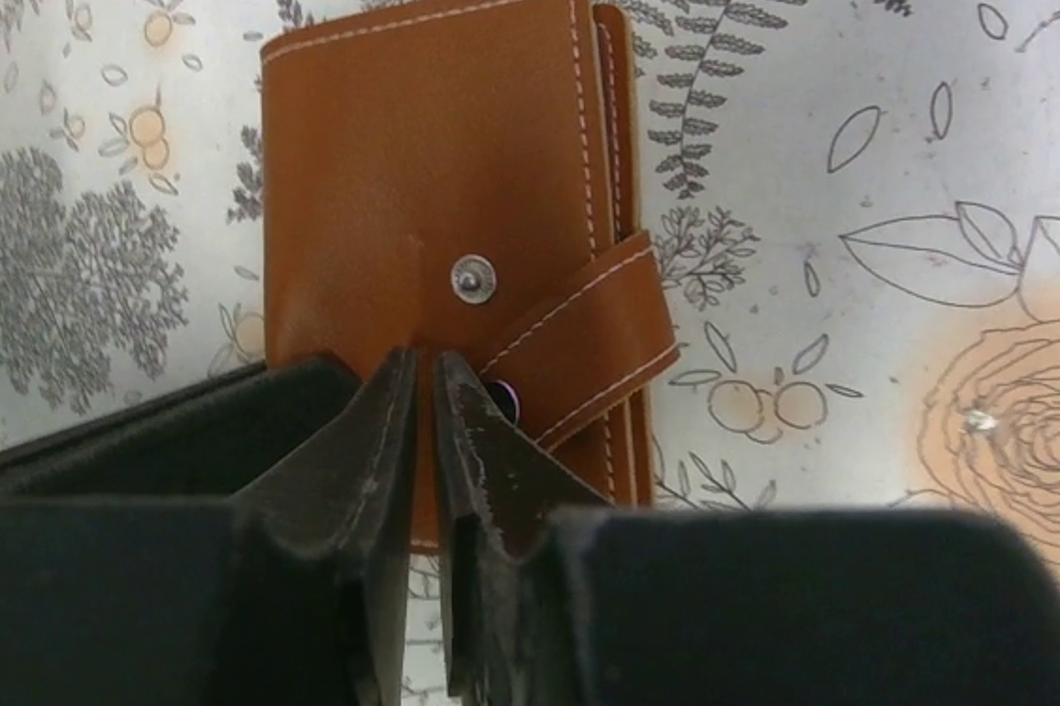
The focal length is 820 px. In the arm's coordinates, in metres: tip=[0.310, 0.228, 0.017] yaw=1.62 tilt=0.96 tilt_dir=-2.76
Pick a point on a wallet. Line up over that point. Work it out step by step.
Wallet: at (458, 241)
Going straight down, the gripper lands at: (425, 371)
Offset right in the picture ≈ 0.007 m
Offset up in the picture ≈ 0.023 m
Picture right, in the arm's axes = (cos(yaw), sin(yaw)) = (cos(1.62), sin(1.62)) = (-0.049, 0.999)
Picture up, in the arm's axes = (-sin(yaw), cos(yaw)) = (-0.999, -0.049)
Move = offset right × picture right + offset up × picture up = 0.007 × (-0.049, 0.999) + 0.023 × (-0.999, -0.049) = (-0.023, 0.006) m
Target = tip + move = (0.310, 0.228) + (-0.023, 0.006) = (0.287, 0.234) m
Distance to move = √((-0.023)² + 0.006²) = 0.024 m
Lined up already (within 0.02 m)? 0.024 ≥ 0.02, so no
